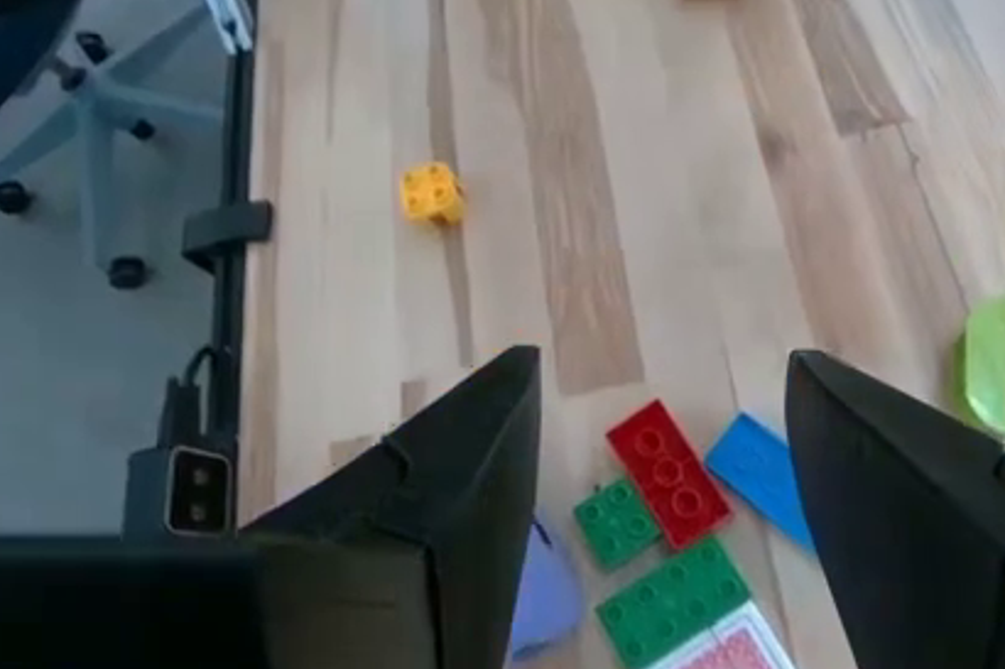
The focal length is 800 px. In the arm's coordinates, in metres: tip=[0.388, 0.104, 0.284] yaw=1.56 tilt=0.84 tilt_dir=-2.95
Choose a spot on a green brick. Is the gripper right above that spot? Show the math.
Green brick: pixel (670, 606)
Where the gripper would land: (748, 558)
Gap right in the picture ≈ -0.035 m
Gap up in the picture ≈ -0.020 m
Picture right, in the arm's axes = (cos(yaw), sin(yaw)) = (cos(1.56), sin(1.56)) = (0.011, 1.000)
Picture up, in the arm's axes = (-sin(yaw), cos(yaw)) = (-1.000, 0.011)
Move = gap right · picture right + gap up · picture up = -0.035 · (0.011, 1.000) + (-0.020) · (-1.000, 0.011) = (0.020, -0.035) m
Goal = tip + move = (0.388, 0.104) + (0.020, -0.035) = (0.408, 0.069) m
Length of the move = √(0.020² + (-0.035)²) = 0.040 m
Lined up (within 0.02 m)? 0.040 ≥ 0.02, so no
